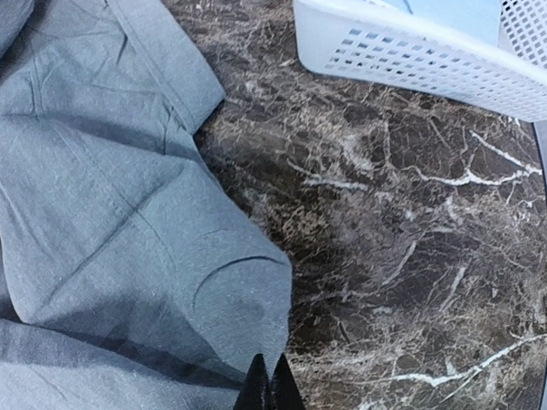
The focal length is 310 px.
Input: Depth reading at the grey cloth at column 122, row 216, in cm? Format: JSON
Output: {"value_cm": 15.2}
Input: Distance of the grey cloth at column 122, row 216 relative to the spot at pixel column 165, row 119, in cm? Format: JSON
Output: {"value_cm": 7.5}
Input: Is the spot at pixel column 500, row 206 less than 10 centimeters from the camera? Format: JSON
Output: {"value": false}
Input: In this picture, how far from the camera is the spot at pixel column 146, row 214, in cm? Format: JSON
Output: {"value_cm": 15.6}
